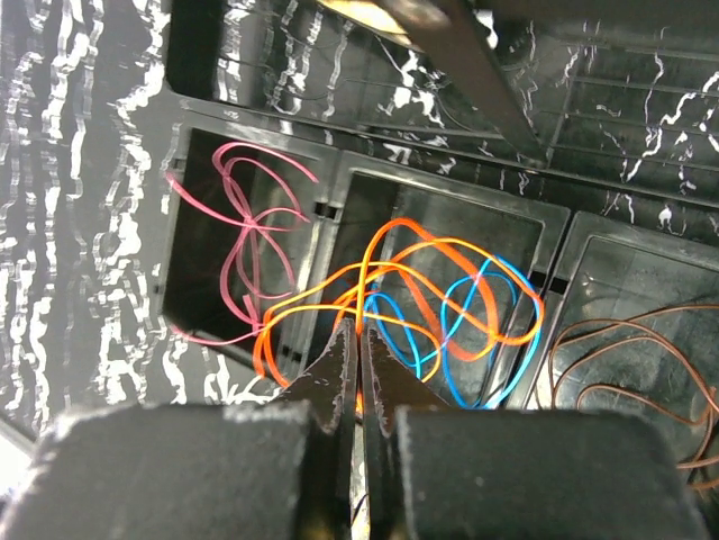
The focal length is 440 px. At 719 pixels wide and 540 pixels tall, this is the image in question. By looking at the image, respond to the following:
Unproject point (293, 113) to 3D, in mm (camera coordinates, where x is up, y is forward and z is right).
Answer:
(123, 335, -53)

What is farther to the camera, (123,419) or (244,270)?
(244,270)

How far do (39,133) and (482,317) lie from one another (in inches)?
19.48

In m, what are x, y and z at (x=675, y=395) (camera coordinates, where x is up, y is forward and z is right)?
(-0.068, 0.246, 0.177)

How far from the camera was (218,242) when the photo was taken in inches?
13.32

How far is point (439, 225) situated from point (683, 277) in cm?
14.1

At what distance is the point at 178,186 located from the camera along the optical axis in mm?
285

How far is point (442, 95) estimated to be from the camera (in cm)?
28.7

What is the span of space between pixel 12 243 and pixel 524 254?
1.855ft

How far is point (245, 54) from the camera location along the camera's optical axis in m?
0.347

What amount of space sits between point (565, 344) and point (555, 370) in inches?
0.71

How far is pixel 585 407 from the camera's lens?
268mm

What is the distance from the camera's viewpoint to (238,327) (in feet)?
1.163

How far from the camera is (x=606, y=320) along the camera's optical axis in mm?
256

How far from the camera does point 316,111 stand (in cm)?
32.7

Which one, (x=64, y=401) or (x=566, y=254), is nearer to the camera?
(x=566, y=254)

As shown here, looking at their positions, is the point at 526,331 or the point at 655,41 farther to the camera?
the point at 655,41

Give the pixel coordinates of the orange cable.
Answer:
[388,270]
